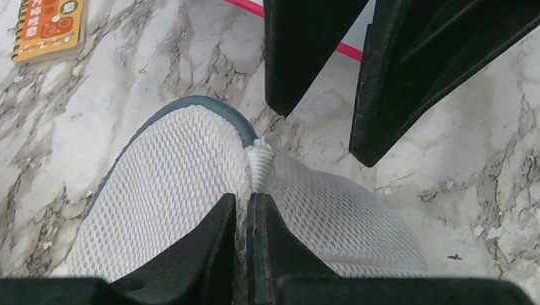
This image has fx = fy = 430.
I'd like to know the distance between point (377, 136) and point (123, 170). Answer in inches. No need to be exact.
5

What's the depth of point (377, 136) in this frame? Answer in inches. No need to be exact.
6

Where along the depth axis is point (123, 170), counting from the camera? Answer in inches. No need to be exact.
8

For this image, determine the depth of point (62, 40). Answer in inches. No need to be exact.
18

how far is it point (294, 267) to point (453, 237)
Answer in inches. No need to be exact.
10

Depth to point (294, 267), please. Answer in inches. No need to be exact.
3

